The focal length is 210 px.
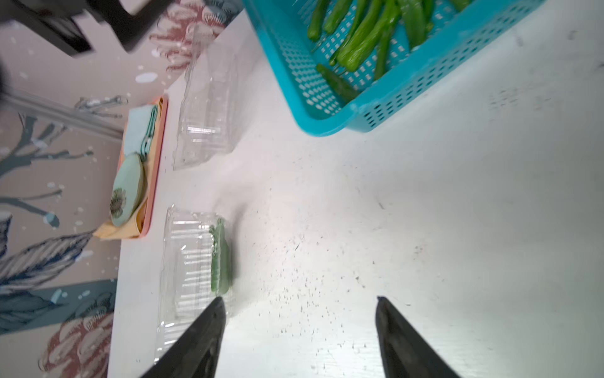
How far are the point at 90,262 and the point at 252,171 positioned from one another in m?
0.622

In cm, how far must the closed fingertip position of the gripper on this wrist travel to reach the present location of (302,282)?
19.0

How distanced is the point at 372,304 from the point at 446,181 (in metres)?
0.139

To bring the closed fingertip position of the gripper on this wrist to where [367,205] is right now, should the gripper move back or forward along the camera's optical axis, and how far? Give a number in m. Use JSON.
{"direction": "forward", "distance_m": 0.150}

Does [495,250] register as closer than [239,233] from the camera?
Yes

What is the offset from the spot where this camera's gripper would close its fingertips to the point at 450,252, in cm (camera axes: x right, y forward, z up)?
(14.0, 10.2, -0.6)

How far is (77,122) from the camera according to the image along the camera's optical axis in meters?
0.667

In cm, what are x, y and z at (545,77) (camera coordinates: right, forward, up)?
(21.2, 18.2, 8.8)

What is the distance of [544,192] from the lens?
0.559 ft

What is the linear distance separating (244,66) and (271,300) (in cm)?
40.4

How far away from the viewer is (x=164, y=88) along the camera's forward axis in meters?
0.650

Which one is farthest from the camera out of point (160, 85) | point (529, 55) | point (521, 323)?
point (160, 85)

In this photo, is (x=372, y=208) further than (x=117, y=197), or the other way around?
(x=117, y=197)

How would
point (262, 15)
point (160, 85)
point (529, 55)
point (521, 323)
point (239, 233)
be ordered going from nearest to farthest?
point (521, 323) → point (529, 55) → point (262, 15) → point (239, 233) → point (160, 85)

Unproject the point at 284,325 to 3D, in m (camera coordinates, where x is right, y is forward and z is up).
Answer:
(-0.019, 0.278, -0.169)

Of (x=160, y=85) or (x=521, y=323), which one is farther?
(x=160, y=85)

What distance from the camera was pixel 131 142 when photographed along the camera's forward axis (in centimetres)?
63.9

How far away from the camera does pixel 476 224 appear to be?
0.190m

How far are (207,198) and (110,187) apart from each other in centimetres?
52.8

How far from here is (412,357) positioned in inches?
2.58

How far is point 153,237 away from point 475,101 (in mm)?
639

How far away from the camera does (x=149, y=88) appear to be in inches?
25.18

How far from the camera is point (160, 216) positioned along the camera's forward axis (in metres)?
0.512

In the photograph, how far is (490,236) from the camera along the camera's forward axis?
18.3 cm

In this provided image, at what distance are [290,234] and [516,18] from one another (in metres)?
0.307

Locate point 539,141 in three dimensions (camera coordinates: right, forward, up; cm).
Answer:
(20.2, 17.7, 3.6)

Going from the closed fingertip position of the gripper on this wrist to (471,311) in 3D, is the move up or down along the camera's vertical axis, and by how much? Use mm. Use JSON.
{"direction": "down", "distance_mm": 49}
